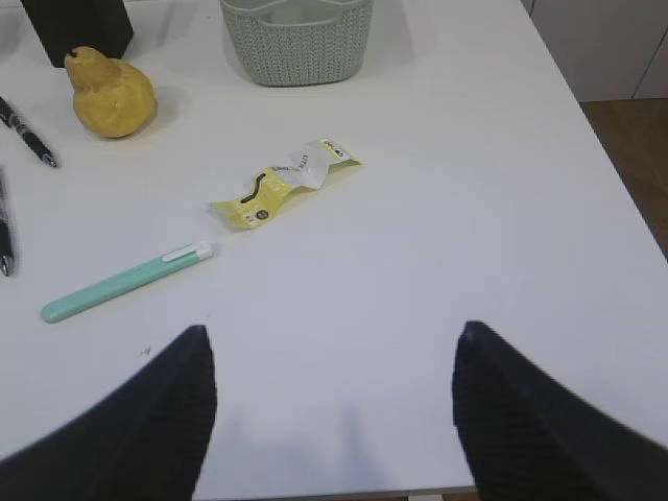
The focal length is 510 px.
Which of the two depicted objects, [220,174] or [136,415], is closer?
[136,415]

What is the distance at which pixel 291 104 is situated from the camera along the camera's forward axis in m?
0.525

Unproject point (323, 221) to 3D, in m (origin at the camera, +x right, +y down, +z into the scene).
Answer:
(-0.011, -0.007, 0.427)

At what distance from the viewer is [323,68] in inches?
20.66

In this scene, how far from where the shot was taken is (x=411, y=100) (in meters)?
0.524

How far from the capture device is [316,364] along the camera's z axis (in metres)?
0.349

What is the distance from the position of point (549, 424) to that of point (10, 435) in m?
0.357

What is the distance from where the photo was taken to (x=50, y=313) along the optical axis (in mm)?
369

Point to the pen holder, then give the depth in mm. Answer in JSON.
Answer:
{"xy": [77, 27], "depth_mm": 538}

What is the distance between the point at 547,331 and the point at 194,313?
0.826 ft

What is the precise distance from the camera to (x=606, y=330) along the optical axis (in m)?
0.360

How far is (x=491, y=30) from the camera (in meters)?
0.600

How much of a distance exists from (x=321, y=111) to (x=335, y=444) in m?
0.323

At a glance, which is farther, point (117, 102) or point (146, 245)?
point (117, 102)

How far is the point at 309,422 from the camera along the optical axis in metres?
0.326

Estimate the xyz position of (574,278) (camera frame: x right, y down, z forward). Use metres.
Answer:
(0.179, 0.036, 0.388)

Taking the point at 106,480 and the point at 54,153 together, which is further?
the point at 54,153

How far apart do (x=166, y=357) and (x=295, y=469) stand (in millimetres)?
241
